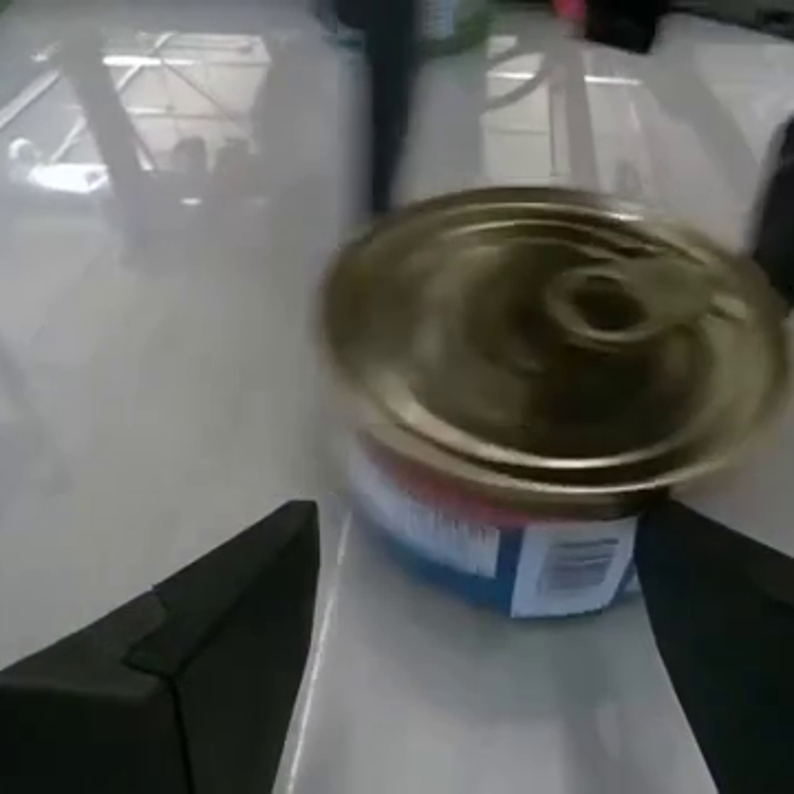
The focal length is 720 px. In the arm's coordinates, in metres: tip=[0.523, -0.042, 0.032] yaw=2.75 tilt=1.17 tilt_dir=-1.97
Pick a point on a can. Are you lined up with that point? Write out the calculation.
Can: at (552, 378)
Where the gripper would land, going straight down: (480, 530)
Offset right in the picture ~ 0.013 m
Offset up in the picture ~ 0.021 m
Picture right, in the arm's axes = (cos(yaw), sin(yaw)) = (cos(2.75), sin(2.75)) = (-0.924, 0.382)
Picture up, in the arm's axes = (-sin(yaw), cos(yaw)) = (-0.382, -0.924)
Move = offset right * picture right + offset up * picture up = 0.013 * (-0.924, 0.382) + 0.021 * (-0.382, -0.924) = (-0.020, -0.014) m
Goal = tip + move = (0.523, -0.042) + (-0.020, -0.014) = (0.503, -0.056) m
Distance to move = sqrt((-0.020)**2 + (-0.014)**2) = 0.024 m
Lined up (within 0.02 m)? 0.024 >= 0.02, so no
